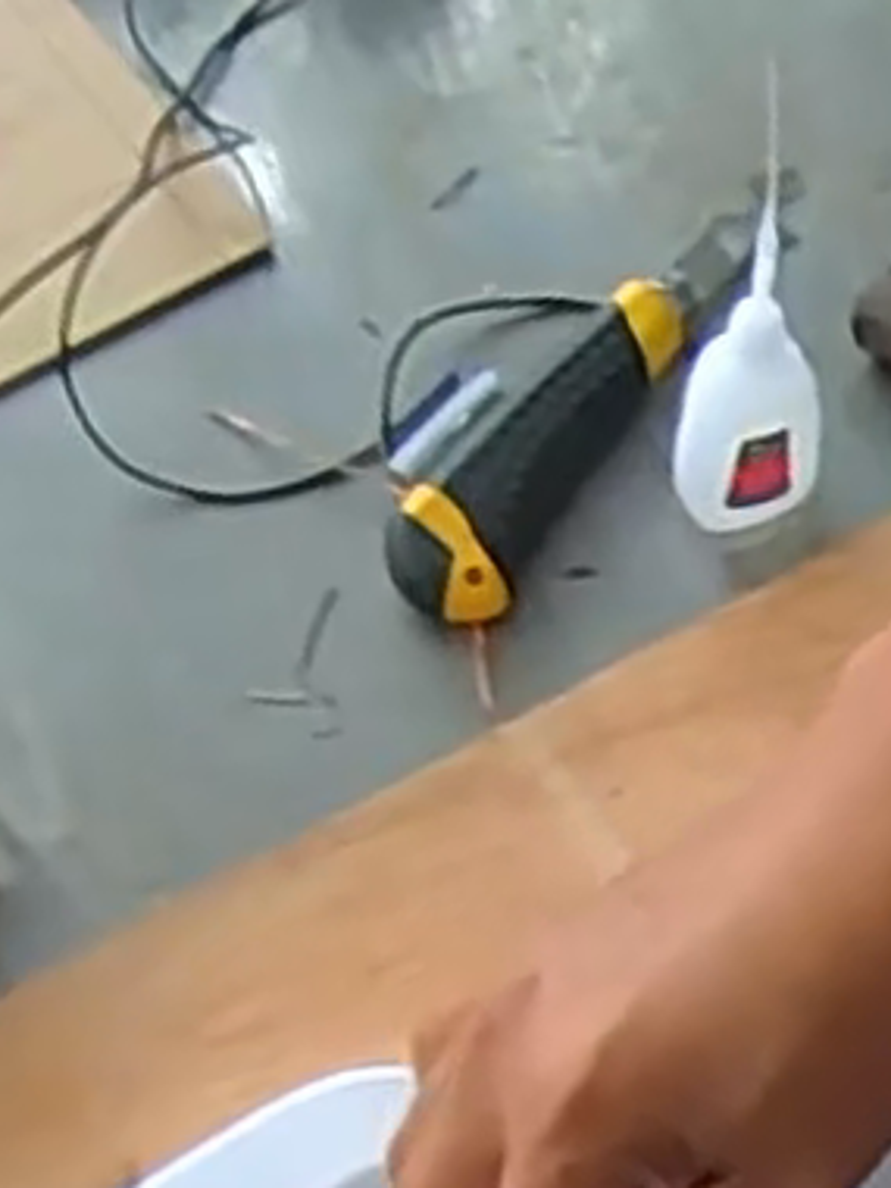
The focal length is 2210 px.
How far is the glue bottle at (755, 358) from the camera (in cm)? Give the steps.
Edges: (770, 61), (770, 522)
True size ≈ 12.8 cm
Apparent size = 522 - 61 = 461 px
Distance from the camera = focal length × true size / apparent size = 2210 × 12.8 / 461 = 61.4 cm
